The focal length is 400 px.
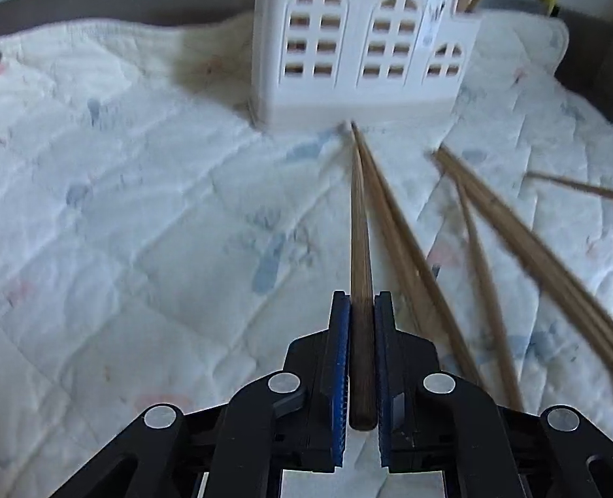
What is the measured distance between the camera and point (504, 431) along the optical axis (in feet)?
0.212

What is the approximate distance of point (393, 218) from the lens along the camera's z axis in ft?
0.826

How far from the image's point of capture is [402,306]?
21.1cm

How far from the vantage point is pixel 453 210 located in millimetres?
264

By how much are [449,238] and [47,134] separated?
0.334 m

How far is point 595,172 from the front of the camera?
1.035 feet

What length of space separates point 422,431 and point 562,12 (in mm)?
591

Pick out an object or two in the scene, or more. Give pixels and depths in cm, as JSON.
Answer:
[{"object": "white holder", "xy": [361, 54], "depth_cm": 27.6}]

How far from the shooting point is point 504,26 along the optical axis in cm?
39.8

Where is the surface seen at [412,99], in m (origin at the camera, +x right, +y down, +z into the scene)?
(0.089, -0.129, 0.321)

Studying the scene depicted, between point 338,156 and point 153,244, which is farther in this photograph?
point 338,156

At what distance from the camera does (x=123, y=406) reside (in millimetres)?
161

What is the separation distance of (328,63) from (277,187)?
0.103 metres

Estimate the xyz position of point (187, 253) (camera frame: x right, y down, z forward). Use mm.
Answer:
(-68, 4, 223)

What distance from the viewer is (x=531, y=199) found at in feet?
0.919

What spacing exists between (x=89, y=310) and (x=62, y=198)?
0.098m

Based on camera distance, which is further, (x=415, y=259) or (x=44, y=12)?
(x=44, y=12)

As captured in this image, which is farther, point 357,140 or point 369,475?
point 357,140
